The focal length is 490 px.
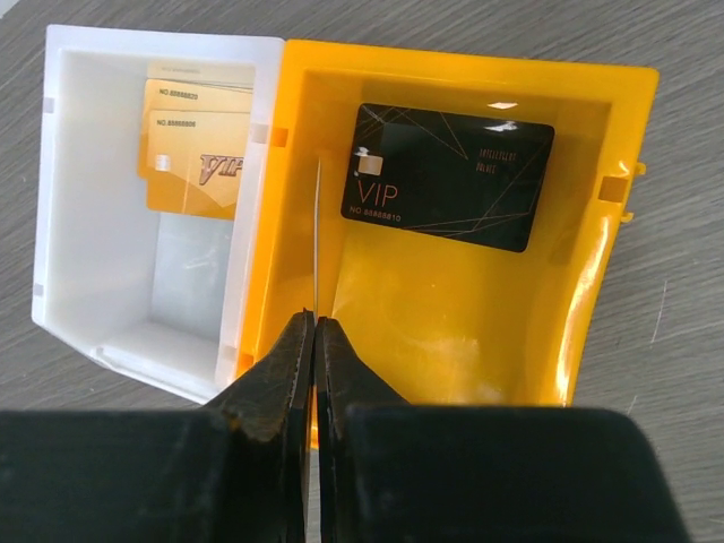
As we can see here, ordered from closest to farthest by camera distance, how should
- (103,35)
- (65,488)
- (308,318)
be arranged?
(65,488), (308,318), (103,35)

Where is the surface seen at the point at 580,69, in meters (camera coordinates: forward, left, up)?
(0.150, -0.065, 0.060)

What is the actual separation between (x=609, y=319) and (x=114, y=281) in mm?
255

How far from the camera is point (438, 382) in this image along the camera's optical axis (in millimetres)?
252

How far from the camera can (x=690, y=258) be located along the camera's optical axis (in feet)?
0.71

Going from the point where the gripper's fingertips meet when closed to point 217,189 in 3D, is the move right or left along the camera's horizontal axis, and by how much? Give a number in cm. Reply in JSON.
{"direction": "left", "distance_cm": 6.0}

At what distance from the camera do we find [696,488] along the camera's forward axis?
0.23 meters

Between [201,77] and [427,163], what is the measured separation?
11.2 cm

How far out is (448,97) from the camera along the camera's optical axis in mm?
182

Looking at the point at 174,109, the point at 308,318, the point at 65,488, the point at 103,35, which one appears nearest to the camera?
the point at 65,488

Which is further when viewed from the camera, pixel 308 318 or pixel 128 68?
pixel 128 68

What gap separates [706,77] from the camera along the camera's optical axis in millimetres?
208

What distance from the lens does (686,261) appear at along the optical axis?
0.22 m

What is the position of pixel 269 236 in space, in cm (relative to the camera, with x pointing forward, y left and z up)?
(18.5, 3.5, 1.3)

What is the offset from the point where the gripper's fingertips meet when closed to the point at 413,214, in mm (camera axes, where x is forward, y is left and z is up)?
(79, -38, 44)

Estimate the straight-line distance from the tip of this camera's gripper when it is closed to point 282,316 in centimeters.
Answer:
5.9

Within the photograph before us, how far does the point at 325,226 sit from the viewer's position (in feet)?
0.75

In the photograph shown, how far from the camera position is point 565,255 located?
17.1cm

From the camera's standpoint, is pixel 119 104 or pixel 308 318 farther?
pixel 119 104

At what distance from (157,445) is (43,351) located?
385 mm

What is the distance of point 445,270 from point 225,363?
114 mm

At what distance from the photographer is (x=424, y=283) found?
24.8 centimetres

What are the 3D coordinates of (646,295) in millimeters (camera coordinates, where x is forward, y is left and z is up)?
(223, -124, -11)

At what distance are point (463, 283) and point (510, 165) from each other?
6.0cm

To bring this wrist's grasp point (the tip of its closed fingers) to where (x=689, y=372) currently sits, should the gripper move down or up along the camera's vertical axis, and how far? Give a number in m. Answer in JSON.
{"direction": "down", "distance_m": 0.027}

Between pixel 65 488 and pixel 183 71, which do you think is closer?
pixel 65 488

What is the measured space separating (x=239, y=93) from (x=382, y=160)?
0.264 feet
